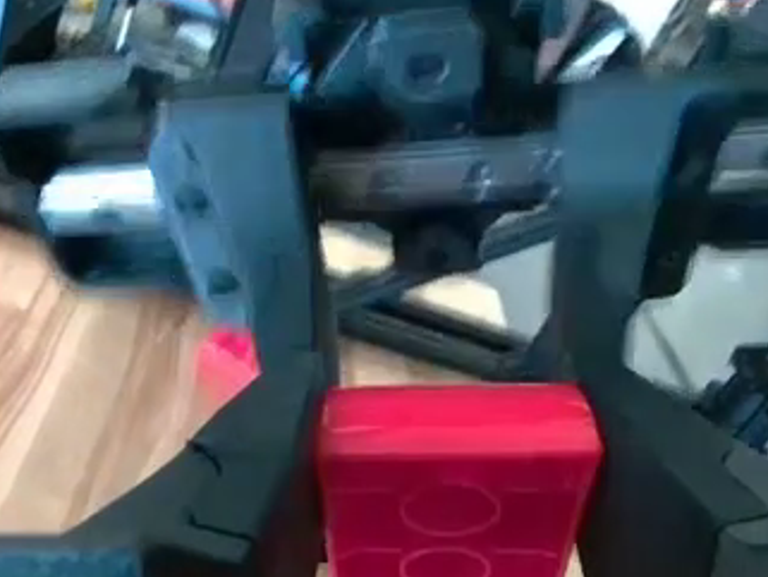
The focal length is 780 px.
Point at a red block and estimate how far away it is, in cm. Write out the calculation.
Location: (458, 465)
Endpoints: (326, 509), (582, 509)
Apparent size = 582 - 326 = 256 px
True size ≈ 2.9 cm
Depth = focal length × true size / apparent size = 780 × 2.9 / 256 = 8.8 cm
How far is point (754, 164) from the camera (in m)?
0.157
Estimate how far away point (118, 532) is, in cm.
5.8
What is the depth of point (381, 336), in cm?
70.8
